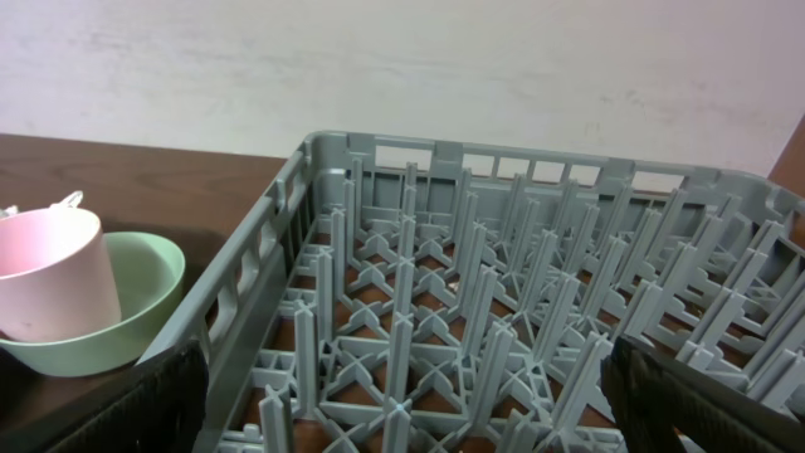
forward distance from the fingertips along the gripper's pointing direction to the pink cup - 5.0 in.
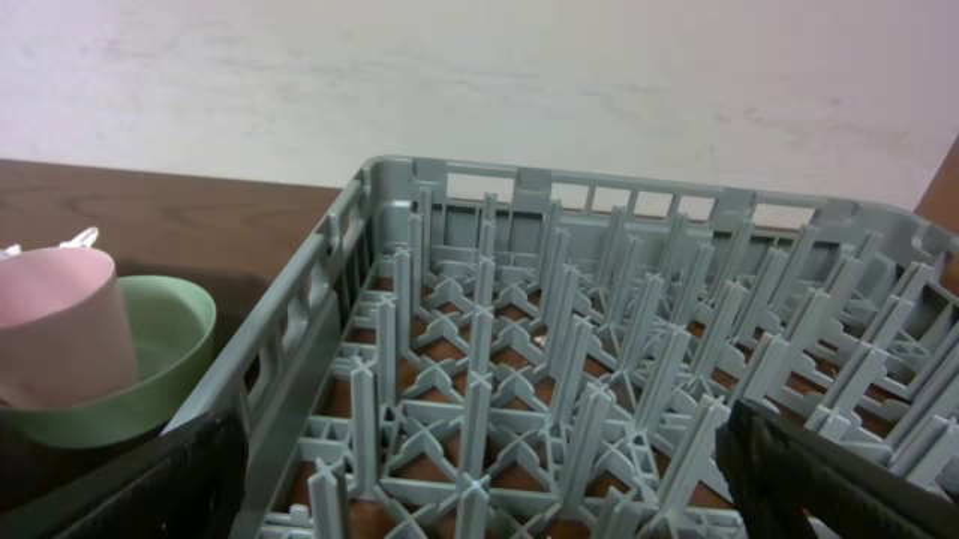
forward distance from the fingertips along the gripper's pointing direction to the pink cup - 5.0 in.
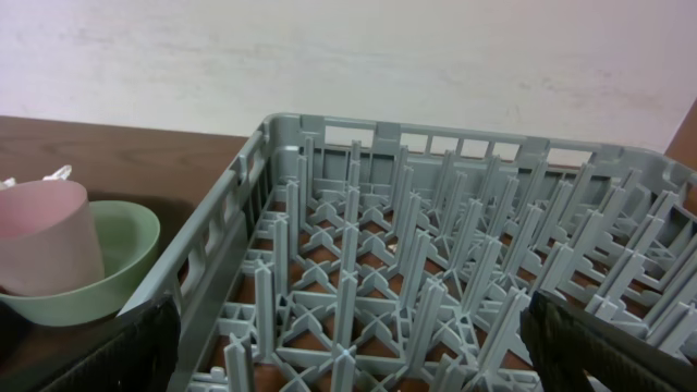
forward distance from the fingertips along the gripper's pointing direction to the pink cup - 5.0 in.
